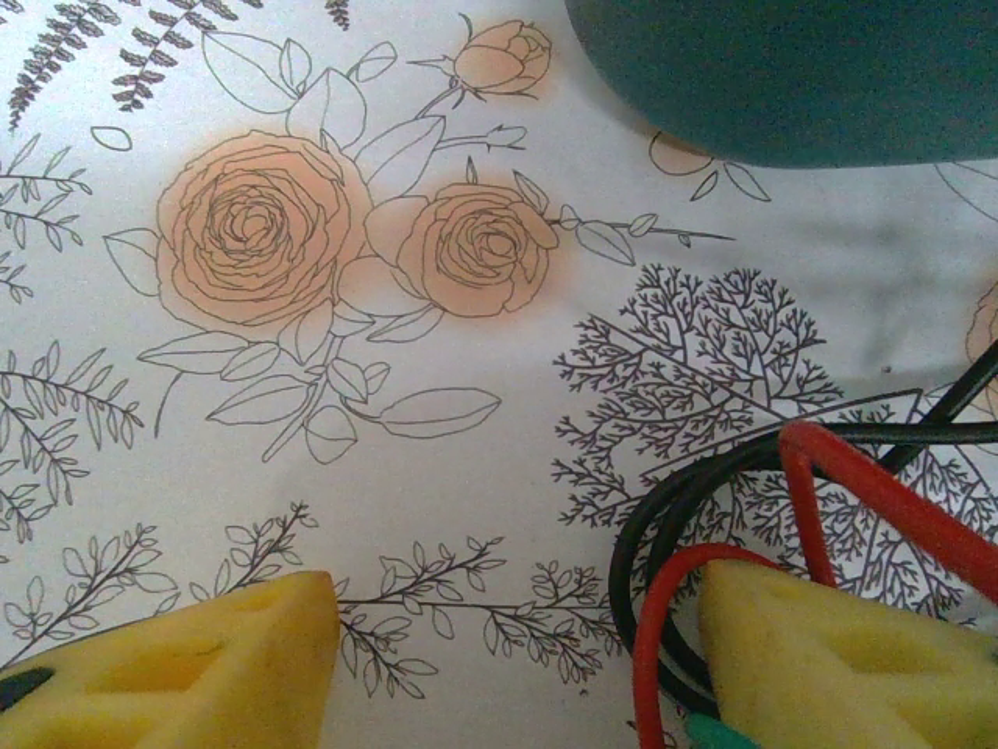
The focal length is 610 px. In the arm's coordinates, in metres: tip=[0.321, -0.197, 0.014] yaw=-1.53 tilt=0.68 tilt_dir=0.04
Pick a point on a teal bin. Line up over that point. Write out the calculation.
Teal bin: at (757, 81)
Spot straight below the gripper: (515, 595)
Gap right in the image ≈ 0.034 m
Gap up in the image ≈ 0.070 m
Image right, in the arm's axes = (cos(yaw), sin(yaw)) = (cos(-1.53), sin(-1.53)) = (0.041, -0.999)
Image up, in the arm's axes = (-sin(yaw), cos(yaw)) = (0.999, 0.041)
Move = gap right * image right + gap up * image up = 0.034 * (0.041, -0.999) + 0.070 * (0.999, 0.041) = (0.071, -0.031) m
New position = tip + move = (0.321, -0.197) + (0.071, -0.031) = (0.392, -0.228) m
Length of the move = sqrt(0.071^2 + (-0.031)^2) = 0.077 m
Lined up before the move (within 0.02 m)? 0.077 >= 0.02, so no
